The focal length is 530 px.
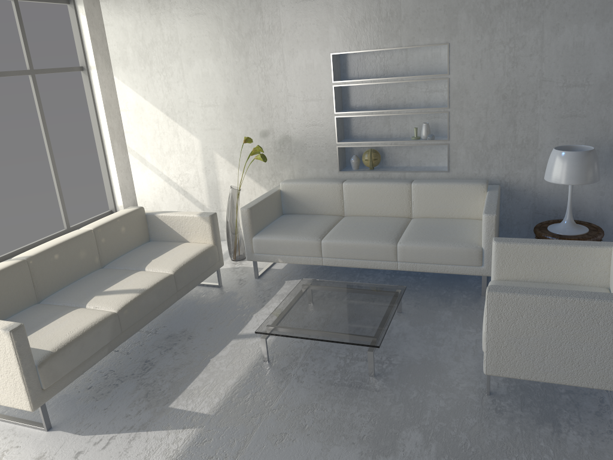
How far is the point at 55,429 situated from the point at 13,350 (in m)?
0.50

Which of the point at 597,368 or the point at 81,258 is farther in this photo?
the point at 81,258

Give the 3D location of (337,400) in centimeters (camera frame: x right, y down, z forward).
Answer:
(16, 86, 269)

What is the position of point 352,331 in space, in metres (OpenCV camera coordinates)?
(0.26, 0.57, 2.96)

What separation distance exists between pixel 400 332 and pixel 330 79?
2.21 meters

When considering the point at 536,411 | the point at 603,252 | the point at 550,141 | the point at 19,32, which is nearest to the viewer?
the point at 536,411

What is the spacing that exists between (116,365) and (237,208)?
1796mm

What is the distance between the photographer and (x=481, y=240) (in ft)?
12.0

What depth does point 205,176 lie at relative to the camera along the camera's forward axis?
511 centimetres

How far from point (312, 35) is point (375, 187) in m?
1.34

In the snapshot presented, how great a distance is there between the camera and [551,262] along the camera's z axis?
9.50 feet

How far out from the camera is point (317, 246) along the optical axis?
396 centimetres

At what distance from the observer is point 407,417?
2.52 metres

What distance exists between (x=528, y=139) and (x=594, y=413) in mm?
2205

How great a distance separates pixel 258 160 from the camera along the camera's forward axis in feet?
15.9

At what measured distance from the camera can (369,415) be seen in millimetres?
2554

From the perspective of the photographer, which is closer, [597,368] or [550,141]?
[597,368]

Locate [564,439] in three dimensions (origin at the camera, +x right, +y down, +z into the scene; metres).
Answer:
(1.12, 0.91, 2.30)

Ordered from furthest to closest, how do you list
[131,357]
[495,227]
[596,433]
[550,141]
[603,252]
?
1. [550,141]
2. [495,227]
3. [131,357]
4. [603,252]
5. [596,433]

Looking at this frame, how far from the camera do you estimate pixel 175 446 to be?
246 centimetres

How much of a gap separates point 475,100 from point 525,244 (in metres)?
1.55

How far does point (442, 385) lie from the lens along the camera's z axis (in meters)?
2.74

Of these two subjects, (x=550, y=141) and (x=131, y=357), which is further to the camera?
(x=550, y=141)
